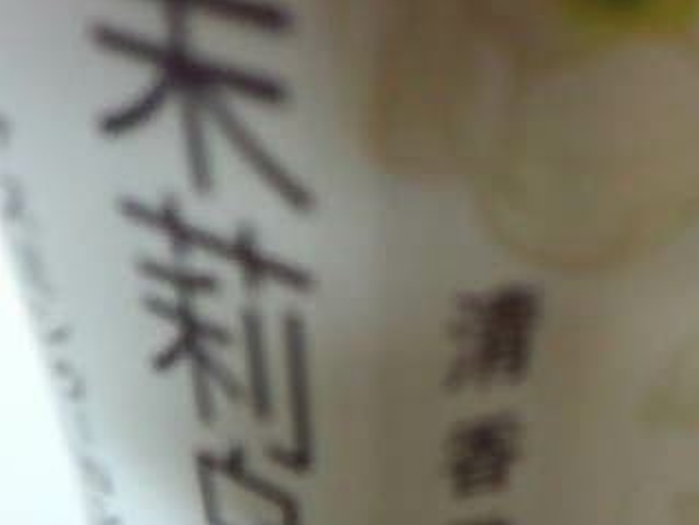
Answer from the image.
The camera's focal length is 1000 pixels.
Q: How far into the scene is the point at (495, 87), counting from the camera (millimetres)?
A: 51
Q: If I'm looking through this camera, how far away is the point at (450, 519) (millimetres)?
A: 62
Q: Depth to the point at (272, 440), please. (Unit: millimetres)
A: 61
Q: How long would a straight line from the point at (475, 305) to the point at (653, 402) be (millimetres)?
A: 15
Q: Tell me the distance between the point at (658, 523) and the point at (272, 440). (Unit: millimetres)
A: 28
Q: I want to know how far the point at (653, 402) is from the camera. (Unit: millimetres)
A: 62
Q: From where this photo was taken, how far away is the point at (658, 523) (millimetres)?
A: 67
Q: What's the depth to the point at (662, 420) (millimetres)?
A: 63
